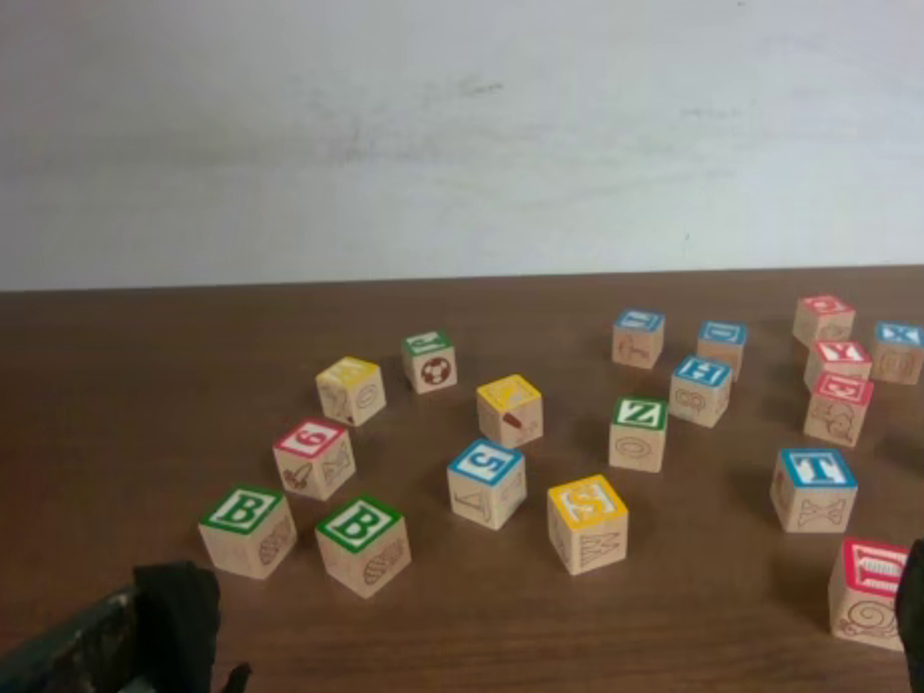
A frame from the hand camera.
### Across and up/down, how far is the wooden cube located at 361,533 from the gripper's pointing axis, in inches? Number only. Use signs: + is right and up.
(-3.1, -5.0)

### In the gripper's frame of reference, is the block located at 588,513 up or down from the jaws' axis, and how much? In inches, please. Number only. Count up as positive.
-4.9

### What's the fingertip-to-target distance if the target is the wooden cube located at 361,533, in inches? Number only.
8.6

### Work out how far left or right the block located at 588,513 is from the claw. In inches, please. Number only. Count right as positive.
0.9

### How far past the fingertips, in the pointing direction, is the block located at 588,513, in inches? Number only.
6.7

